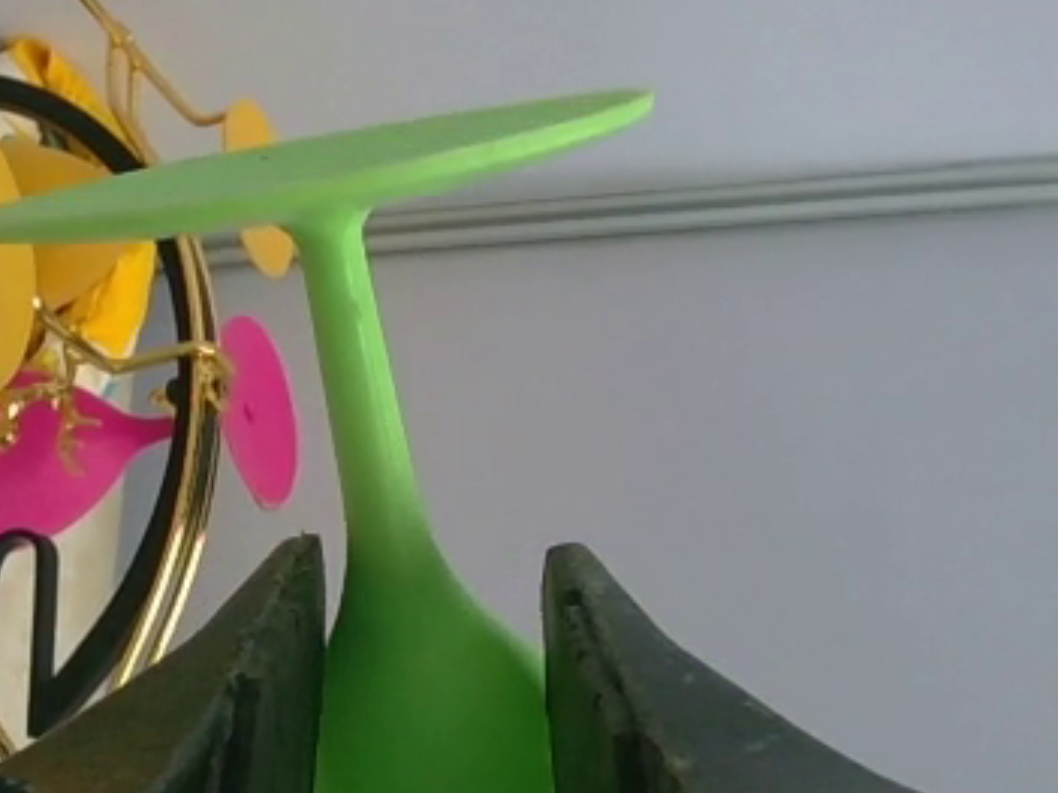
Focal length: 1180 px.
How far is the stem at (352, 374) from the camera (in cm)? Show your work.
True span ~ 3.9 cm
Endpoints: (320, 222), (393, 561)
Apparent span = sqrt((393 - 320)**2 + (561 - 222)**2) = 347 px
Depth = focal length * true span / apparent span = 1180 * 3.9 / 347 = 13.3 cm
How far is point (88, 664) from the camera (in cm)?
33.3
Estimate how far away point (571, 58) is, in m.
0.785
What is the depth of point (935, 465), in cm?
86.0
